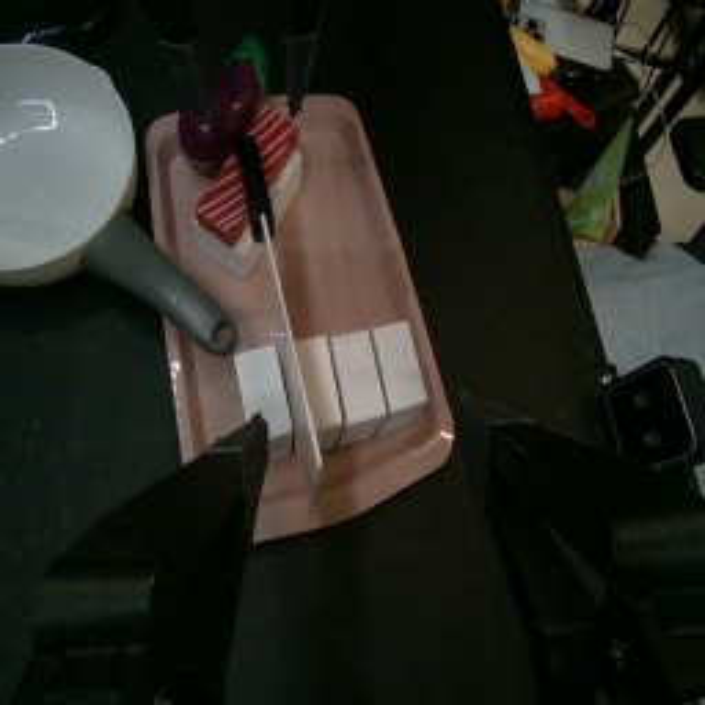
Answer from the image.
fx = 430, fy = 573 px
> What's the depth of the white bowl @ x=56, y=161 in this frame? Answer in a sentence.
The distance between the lens and the white bowl @ x=56, y=161 is 26.2 centimetres.
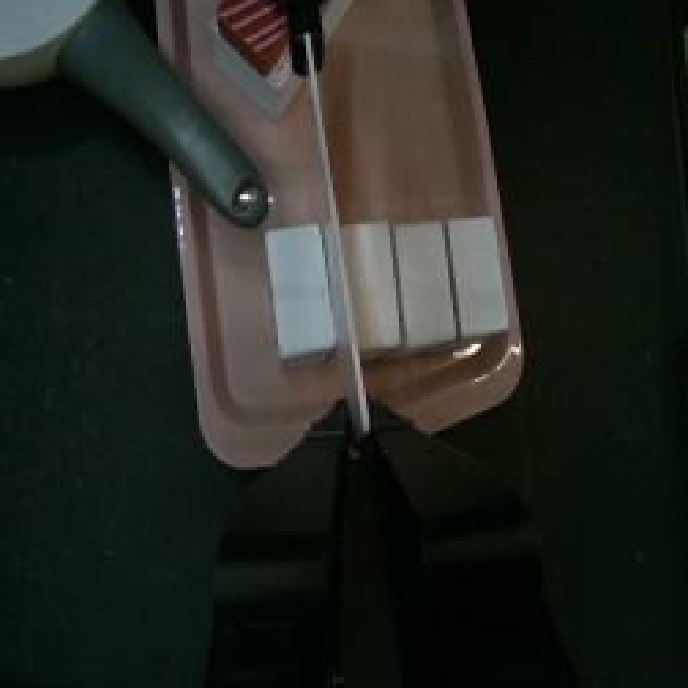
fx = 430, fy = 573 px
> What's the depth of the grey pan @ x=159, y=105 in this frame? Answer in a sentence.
The distance between the lens and the grey pan @ x=159, y=105 is 16.7 centimetres.
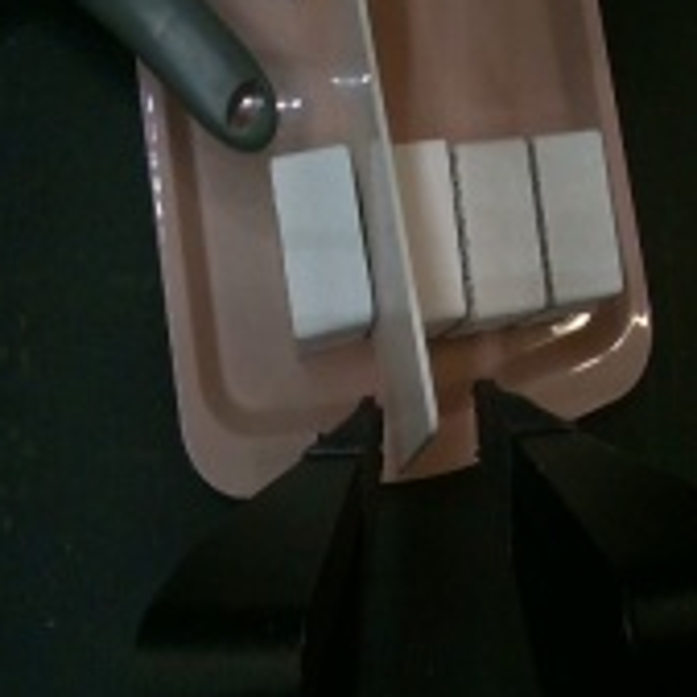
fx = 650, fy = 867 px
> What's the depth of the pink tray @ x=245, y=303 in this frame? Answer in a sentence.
The distance between the lens and the pink tray @ x=245, y=303 is 20.2 centimetres.
